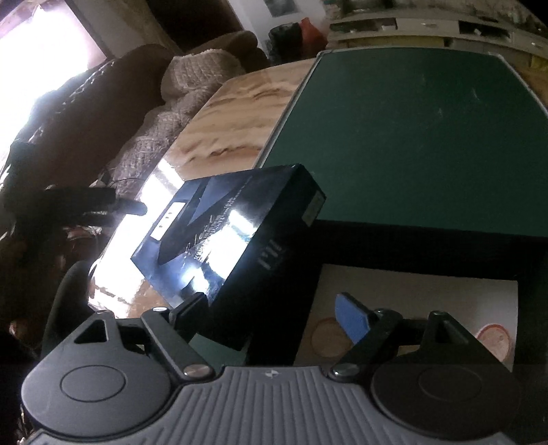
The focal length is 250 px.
Of the two, pixel (166, 123) and pixel (456, 144), which is closest to the camera?
Options: pixel (456, 144) | pixel (166, 123)
=> pixel (456, 144)
please estimate depth for pixel (413, 325)
Options: 0.082 m | 0.157 m
=> 0.082 m
pixel (344, 131) vs pixel (69, 182), which is further away
Options: pixel (69, 182) | pixel (344, 131)
=> pixel (69, 182)
Pixel (123, 294) or pixel (413, 297): which one is nearer the camera?
Options: pixel (413, 297) | pixel (123, 294)
=> pixel (413, 297)
